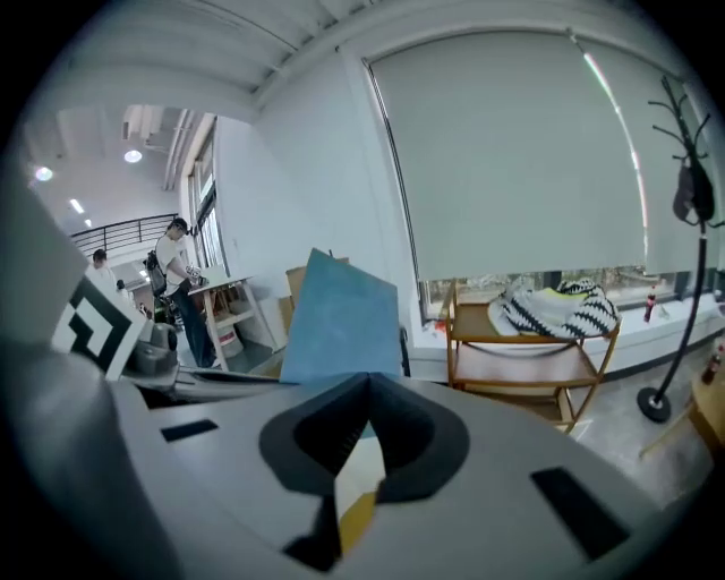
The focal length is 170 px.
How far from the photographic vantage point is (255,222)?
1.477 m

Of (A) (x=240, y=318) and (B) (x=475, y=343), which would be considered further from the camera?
(A) (x=240, y=318)

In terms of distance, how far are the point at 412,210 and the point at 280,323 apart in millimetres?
1555

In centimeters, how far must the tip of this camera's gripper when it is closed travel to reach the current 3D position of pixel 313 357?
6.5

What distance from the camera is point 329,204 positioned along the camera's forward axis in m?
1.058

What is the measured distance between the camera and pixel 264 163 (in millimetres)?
1221

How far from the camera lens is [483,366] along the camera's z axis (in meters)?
0.660

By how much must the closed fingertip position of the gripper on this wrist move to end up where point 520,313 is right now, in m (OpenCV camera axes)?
(0.543, 0.030, 0.379)

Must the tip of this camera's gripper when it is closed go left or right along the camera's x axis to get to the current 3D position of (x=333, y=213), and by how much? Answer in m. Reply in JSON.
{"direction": "left", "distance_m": 0.228}

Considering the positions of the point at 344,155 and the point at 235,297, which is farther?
the point at 235,297

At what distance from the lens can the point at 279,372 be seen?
132.1cm

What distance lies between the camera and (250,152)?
1.265 metres

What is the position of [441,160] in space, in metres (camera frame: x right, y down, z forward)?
(0.434, -0.782, 0.840)

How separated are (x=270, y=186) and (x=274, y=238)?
477 mm

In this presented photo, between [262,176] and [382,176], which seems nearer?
[382,176]

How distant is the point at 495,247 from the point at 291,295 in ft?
5.072

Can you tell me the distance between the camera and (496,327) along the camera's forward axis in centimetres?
54.7

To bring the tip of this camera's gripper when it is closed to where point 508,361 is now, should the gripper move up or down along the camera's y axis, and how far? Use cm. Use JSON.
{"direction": "down", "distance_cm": 28.5}

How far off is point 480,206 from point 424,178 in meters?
0.382

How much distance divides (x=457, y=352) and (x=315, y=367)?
0.856 m

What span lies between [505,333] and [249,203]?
2.234 metres

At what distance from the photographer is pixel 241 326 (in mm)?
1837

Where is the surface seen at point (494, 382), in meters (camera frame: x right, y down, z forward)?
(0.506, 0.374, 0.549)

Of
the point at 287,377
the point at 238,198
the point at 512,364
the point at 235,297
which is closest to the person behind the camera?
the point at 287,377

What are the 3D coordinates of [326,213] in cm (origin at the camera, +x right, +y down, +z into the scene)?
(-28.7, -52.0, 108.6)

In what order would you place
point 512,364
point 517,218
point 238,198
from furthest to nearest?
point 238,198 > point 517,218 > point 512,364

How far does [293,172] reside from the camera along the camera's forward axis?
1.108 metres
